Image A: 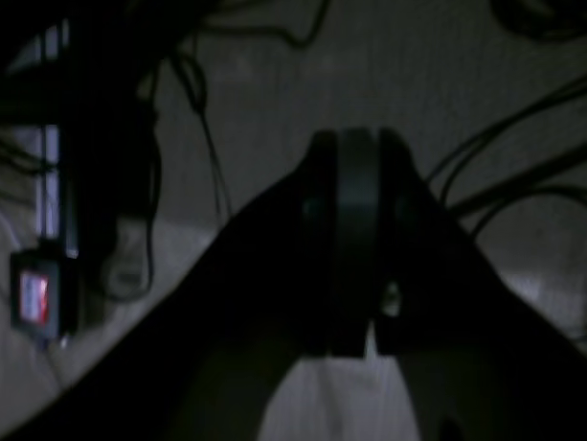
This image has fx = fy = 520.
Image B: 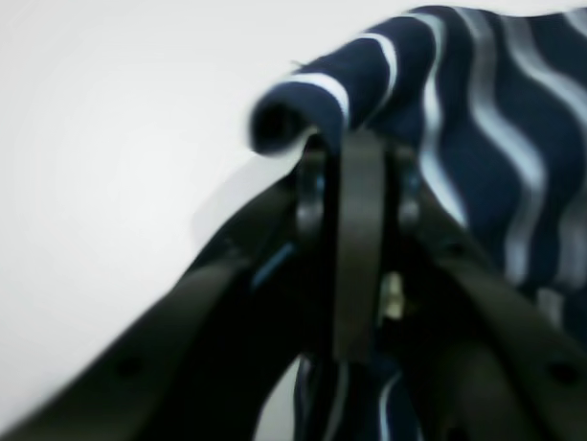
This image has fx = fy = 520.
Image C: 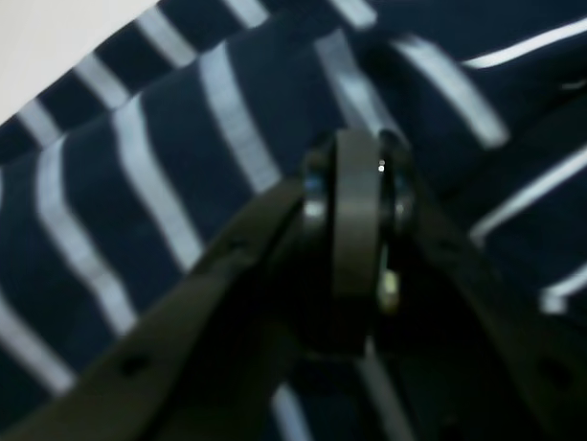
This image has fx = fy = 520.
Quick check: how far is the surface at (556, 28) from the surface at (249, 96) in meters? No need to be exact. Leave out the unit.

0.10

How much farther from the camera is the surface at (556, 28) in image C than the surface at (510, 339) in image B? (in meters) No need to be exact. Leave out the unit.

0.09

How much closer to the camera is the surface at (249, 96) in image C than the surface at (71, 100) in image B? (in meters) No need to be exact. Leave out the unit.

0.04

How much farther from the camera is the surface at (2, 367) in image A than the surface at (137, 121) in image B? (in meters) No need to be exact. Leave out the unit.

0.99

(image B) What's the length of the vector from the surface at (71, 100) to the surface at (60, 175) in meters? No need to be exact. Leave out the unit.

0.03

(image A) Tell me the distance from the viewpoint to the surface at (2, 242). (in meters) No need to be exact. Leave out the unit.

1.13

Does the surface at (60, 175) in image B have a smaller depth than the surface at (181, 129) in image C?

No

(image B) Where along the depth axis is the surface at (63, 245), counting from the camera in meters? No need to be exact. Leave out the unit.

0.21

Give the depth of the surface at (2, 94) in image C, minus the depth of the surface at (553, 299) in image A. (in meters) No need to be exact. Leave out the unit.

-0.54

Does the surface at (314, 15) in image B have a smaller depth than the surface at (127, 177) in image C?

No

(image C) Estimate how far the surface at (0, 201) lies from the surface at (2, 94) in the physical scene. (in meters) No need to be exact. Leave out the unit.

0.04

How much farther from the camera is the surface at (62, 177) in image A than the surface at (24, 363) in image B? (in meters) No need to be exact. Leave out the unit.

0.72

